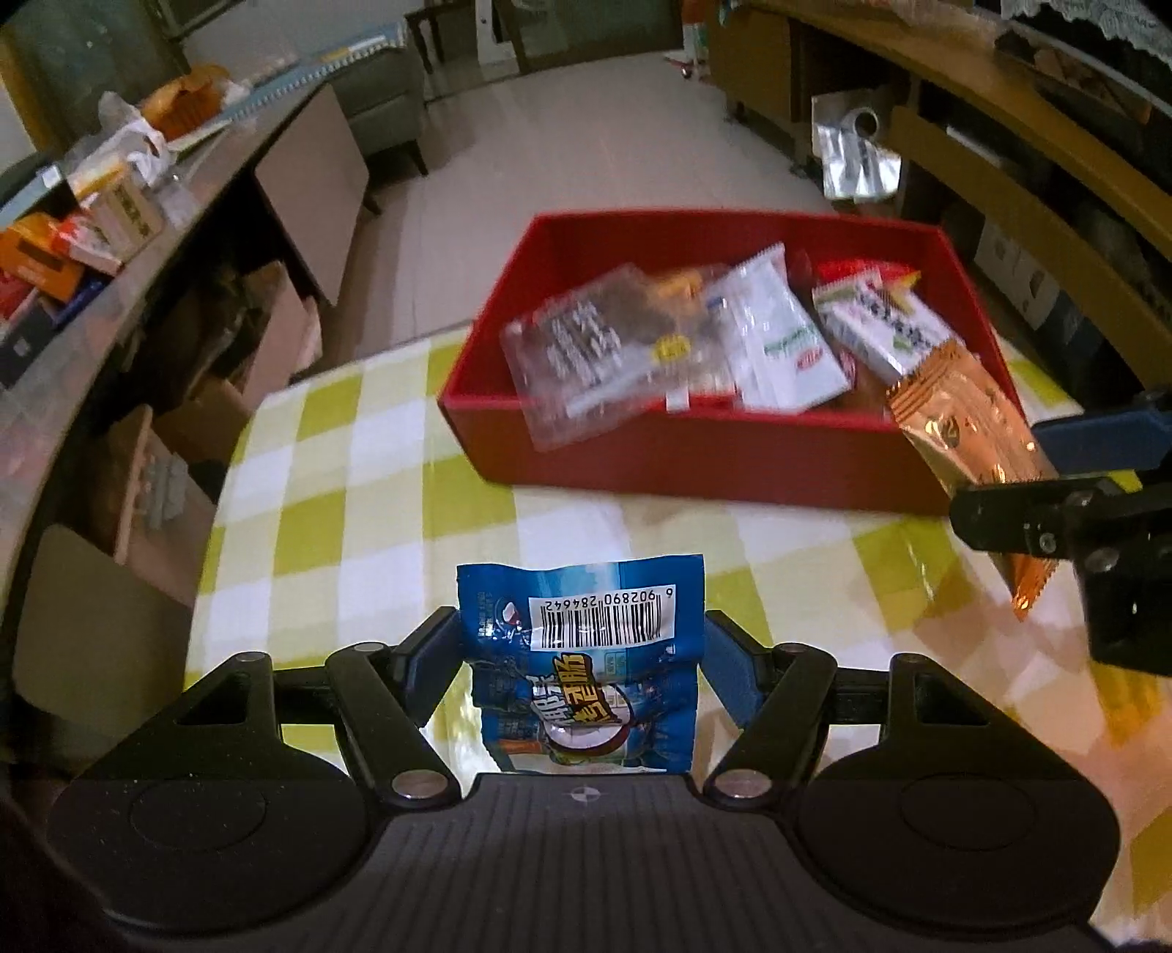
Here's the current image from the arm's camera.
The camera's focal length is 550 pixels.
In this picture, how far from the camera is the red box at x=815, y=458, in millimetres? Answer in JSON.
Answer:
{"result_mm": 228}
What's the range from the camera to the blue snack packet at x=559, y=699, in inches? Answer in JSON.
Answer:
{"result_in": 5.5}
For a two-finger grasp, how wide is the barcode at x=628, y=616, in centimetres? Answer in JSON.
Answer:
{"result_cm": 1.5}
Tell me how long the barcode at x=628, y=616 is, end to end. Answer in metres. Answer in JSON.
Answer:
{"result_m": 0.038}
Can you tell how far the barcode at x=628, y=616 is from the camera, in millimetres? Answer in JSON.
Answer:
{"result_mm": 141}
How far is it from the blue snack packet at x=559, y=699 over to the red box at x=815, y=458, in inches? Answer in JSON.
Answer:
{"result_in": 6.2}
